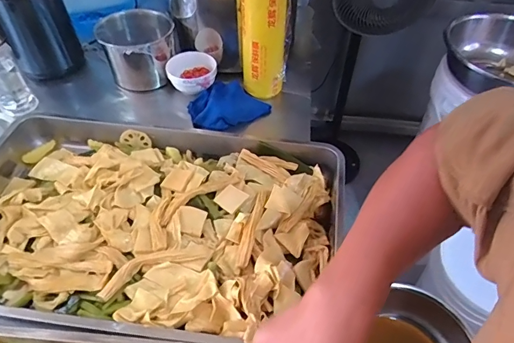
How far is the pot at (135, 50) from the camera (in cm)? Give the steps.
Endpoints: (136, 8), (136, 92)
True size ~ 20.3 cm
Size in the image = 92 - 8 = 84 px
Focal length ~ 390 px
Distance from the camera = focal length * true size / size in the image = 390 * 20.3 / 84 = 94.2 cm
